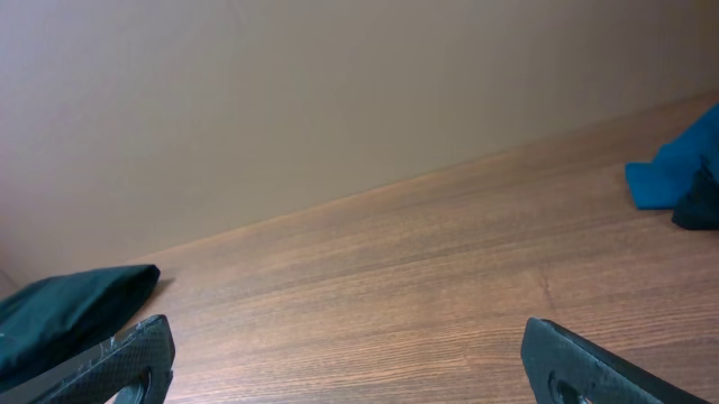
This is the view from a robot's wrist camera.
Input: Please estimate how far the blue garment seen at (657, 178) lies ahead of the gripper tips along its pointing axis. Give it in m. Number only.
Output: 0.281
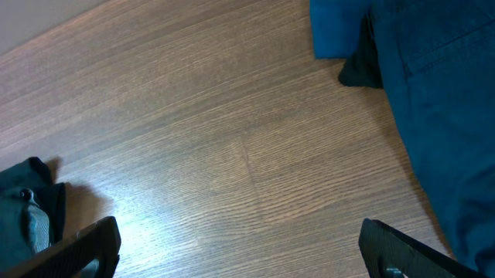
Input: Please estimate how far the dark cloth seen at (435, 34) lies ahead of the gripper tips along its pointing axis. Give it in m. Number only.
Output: 0.170
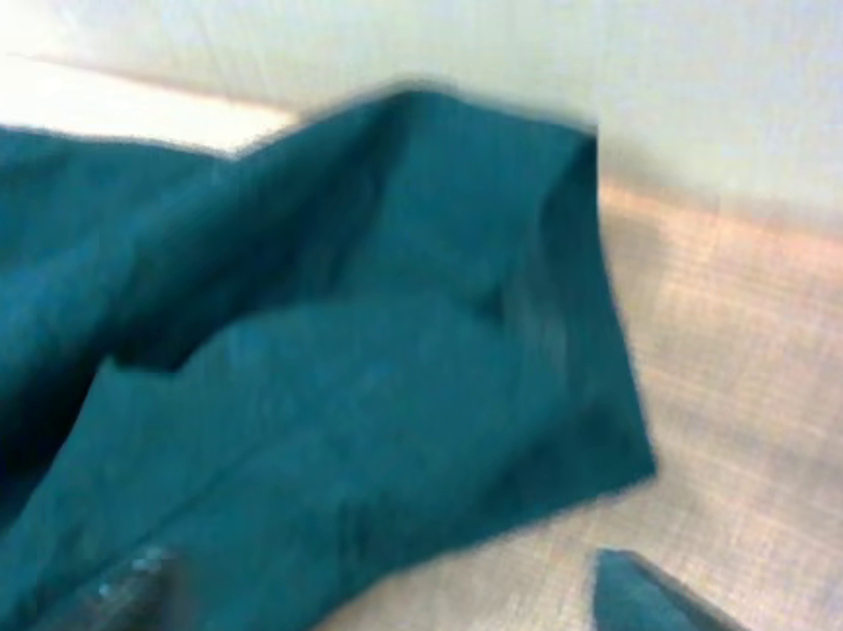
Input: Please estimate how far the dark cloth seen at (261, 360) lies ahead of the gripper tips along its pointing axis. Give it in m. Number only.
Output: 0.094
